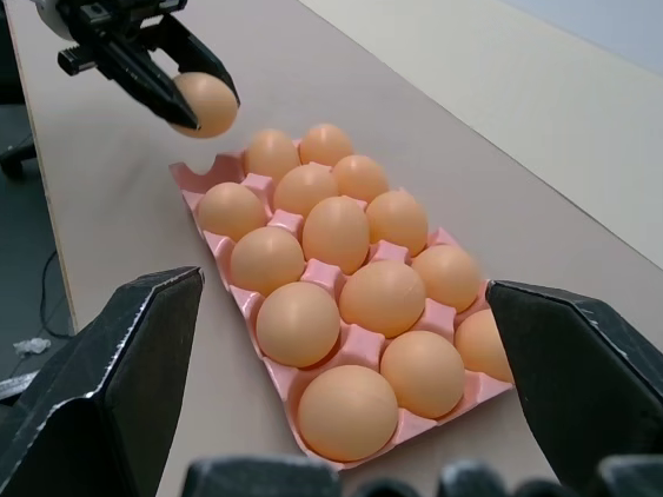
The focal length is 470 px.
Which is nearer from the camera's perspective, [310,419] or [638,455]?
[638,455]

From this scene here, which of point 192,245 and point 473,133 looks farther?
point 473,133

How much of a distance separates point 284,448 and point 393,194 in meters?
0.165

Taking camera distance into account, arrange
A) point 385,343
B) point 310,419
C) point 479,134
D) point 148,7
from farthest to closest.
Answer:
point 479,134 → point 148,7 → point 385,343 → point 310,419

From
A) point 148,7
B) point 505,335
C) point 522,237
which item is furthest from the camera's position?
point 522,237

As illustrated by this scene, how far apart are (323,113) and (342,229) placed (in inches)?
8.90

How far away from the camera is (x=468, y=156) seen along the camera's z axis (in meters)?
0.431

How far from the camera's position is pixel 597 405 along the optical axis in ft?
0.225

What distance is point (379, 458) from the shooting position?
0.703 feet

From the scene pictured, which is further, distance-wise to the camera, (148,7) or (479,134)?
(479,134)

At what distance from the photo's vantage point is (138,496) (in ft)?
0.206

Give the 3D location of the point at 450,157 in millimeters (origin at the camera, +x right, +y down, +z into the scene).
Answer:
(107, -83, 428)

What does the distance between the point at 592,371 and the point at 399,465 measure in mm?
165

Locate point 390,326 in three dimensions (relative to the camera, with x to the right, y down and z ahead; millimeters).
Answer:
(29, 39, 234)

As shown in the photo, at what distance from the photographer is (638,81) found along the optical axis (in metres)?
0.623

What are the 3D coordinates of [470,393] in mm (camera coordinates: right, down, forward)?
(66, 69, 222)

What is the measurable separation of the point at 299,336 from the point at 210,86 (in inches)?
6.87

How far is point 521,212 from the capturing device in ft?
1.232

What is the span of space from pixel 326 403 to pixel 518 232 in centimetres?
22.9

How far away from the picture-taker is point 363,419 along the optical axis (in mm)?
192

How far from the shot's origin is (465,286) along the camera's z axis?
26.1 cm

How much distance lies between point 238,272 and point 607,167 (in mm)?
371

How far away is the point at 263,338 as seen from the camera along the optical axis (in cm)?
21.6
